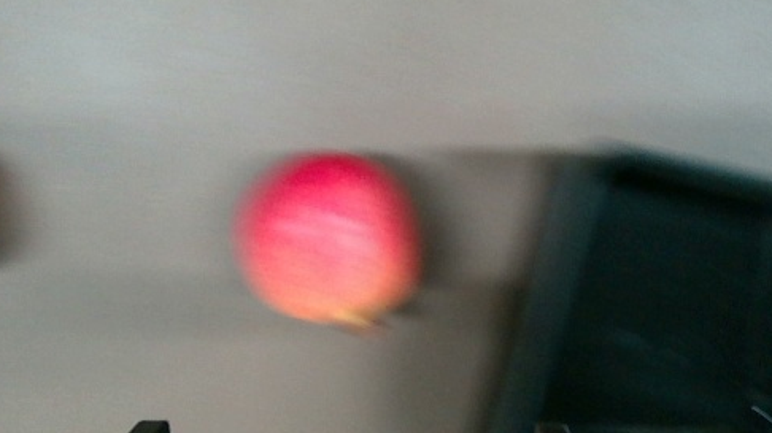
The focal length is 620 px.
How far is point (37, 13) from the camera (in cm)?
30.8
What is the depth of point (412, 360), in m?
0.34
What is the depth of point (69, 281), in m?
0.34
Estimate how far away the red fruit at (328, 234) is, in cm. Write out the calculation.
Physical size ≈ 7.3 cm
Opposite edges: (320, 320), (337, 155)
Apparent size = sqrt((337 - 320)^2 + (320 - 155)^2) = 166 px
Distance = focal length * physical size / apparent size = 620 * 7.3 / 166 = 27.3 cm
